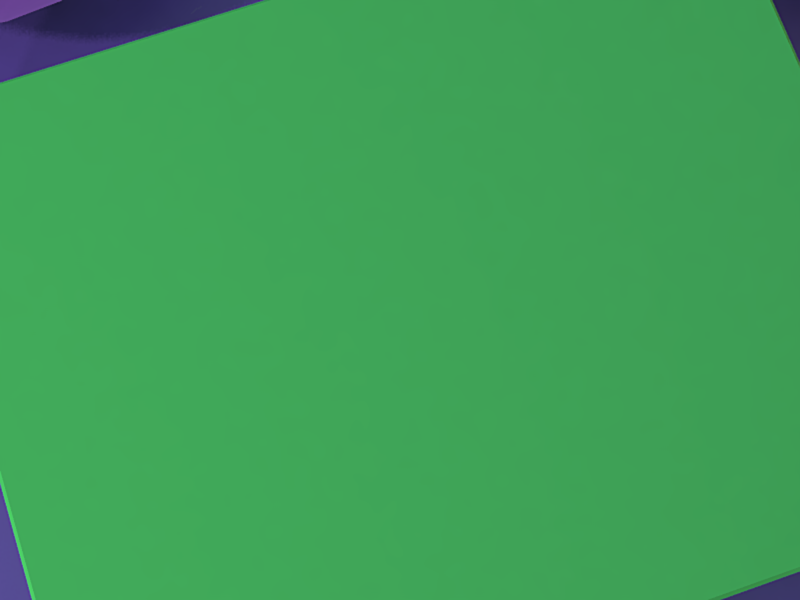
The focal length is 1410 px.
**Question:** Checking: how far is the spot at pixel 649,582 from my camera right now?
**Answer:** 267mm

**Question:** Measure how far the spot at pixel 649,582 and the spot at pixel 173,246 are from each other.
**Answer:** 114mm

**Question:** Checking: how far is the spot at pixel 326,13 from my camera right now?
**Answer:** 296mm

